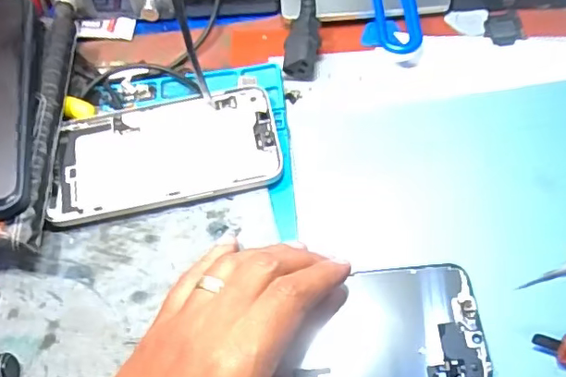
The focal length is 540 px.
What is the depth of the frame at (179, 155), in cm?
33.5
